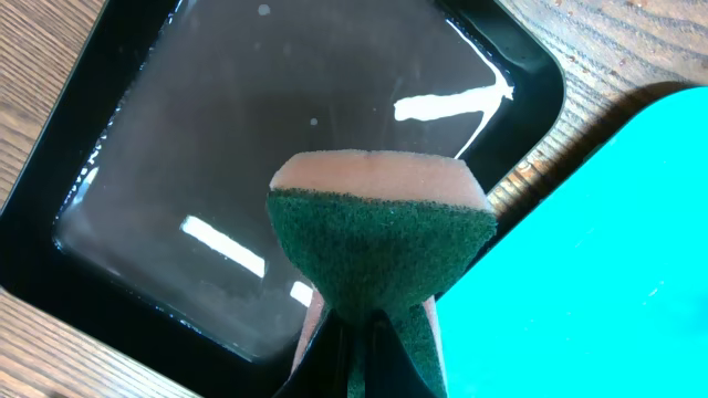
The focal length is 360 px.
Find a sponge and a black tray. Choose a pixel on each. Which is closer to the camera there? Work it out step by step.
Sponge: pixel (382, 217), depth ≈ 8.1 cm
Black tray: pixel (45, 276), depth ≈ 21.3 cm
Depths: 8.1 < 21.3
Closer to the camera: sponge
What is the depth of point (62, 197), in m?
0.213
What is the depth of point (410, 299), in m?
0.086
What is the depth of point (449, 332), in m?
0.255
